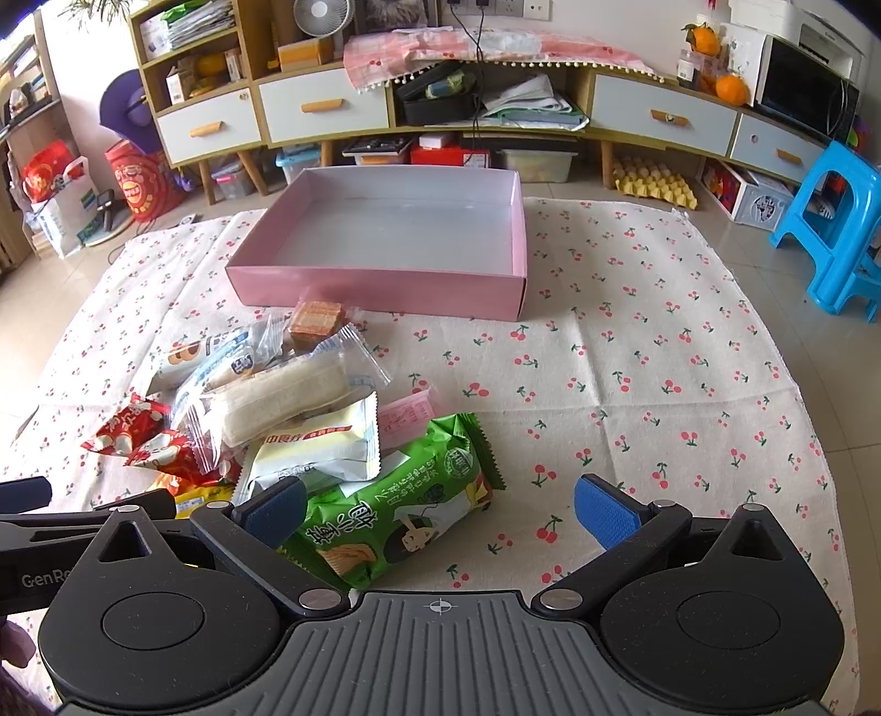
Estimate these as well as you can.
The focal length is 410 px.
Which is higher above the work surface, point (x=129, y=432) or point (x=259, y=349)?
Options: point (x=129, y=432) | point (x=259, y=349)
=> point (x=259, y=349)
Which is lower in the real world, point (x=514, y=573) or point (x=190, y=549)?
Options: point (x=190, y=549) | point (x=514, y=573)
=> point (x=514, y=573)
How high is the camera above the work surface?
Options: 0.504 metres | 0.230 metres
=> 0.230 metres
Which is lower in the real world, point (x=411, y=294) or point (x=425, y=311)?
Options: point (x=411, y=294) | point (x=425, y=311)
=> point (x=425, y=311)
